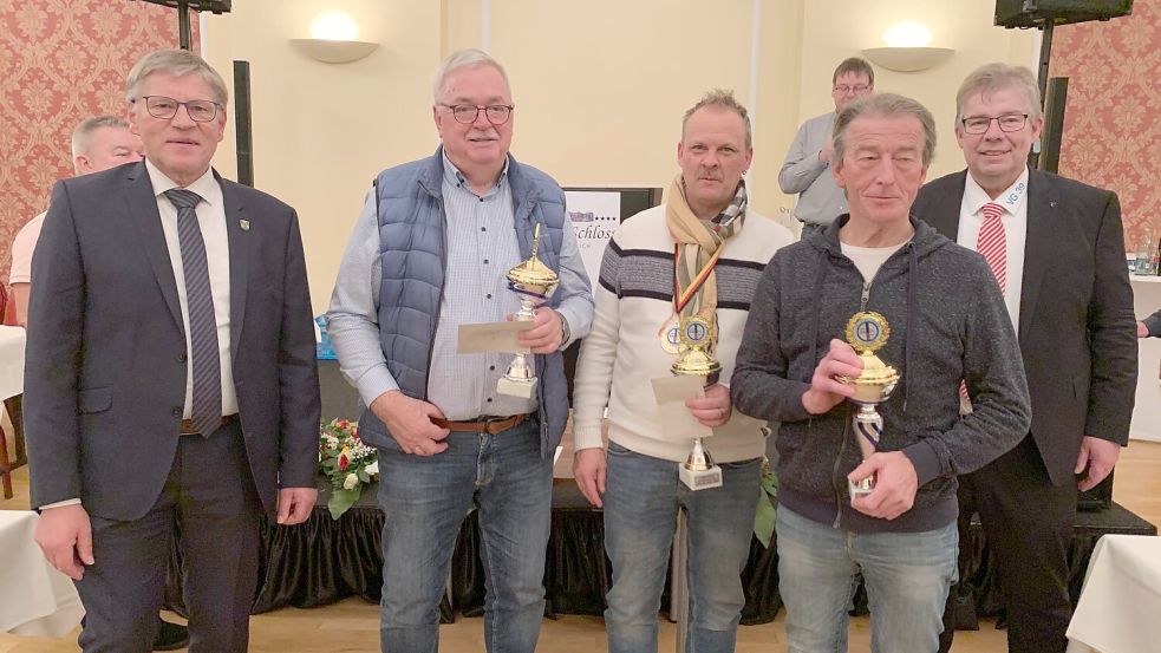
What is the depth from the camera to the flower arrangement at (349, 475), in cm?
288.5
